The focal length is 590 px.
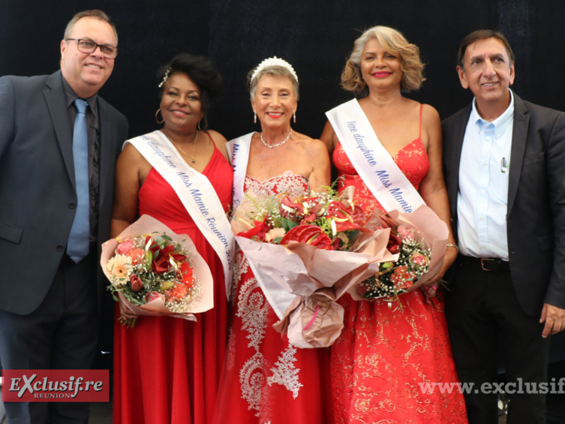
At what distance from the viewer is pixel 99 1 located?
2798mm

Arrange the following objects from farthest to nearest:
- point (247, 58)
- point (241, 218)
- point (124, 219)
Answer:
point (247, 58) → point (124, 219) → point (241, 218)

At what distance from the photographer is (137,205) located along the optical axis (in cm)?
235

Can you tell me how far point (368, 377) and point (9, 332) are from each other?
49.4 inches

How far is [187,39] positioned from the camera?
288cm

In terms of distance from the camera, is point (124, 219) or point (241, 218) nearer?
point (241, 218)

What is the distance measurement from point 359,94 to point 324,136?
10.8 inches

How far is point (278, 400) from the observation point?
2.08 meters

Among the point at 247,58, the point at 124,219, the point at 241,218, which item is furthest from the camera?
the point at 247,58

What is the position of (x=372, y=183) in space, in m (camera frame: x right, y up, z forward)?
(0.35, 0.11, 2.25)

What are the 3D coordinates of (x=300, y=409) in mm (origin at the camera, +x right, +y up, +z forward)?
(63, -688, 2042)

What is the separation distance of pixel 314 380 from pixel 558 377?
1616 millimetres

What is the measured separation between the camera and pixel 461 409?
207 centimetres

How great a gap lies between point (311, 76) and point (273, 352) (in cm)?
147

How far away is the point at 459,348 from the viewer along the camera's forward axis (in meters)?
2.16

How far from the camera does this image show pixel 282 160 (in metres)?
2.34

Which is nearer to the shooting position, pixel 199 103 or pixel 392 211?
pixel 392 211

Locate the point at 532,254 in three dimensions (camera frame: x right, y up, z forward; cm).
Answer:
(88, -15, 204)

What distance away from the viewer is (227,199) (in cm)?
238

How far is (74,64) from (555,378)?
8.88 ft

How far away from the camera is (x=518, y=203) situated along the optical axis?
205cm

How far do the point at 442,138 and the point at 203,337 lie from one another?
4.01ft

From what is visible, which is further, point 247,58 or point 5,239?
point 247,58
